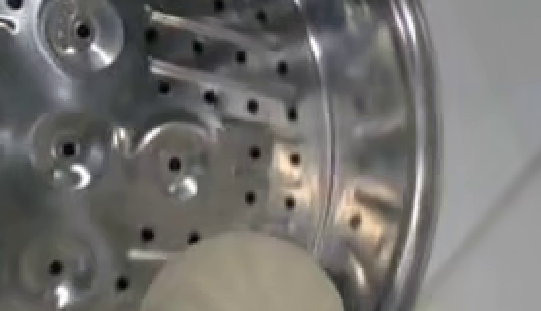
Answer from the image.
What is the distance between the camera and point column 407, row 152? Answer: ~0.306 metres
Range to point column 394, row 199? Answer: ~0.314 metres
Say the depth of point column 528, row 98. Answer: ~0.672 metres
